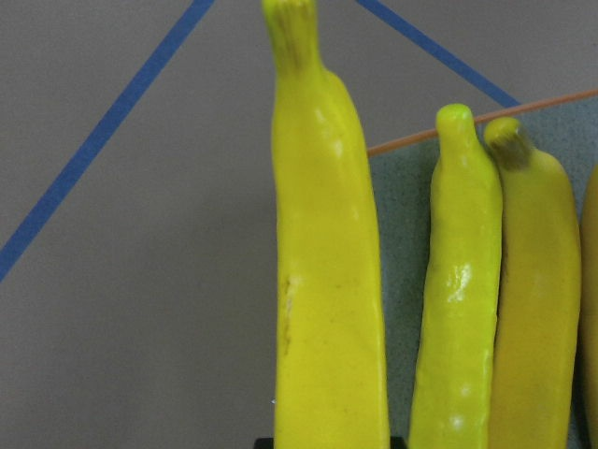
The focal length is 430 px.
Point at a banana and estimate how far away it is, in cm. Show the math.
Pixel: (540, 280)
Opposite edges: (501, 283), (579, 282)
Apparent size = √((579 - 501)² + (283 - 282)²) = 78 px
Physical size ≈ 3.5 cm
Distance = focal length · physical size / apparent size = 430 · 3.5 / 78 = 19.3 cm
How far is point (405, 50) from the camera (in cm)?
28.5
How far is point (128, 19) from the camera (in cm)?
25.9
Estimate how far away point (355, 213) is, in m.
0.131
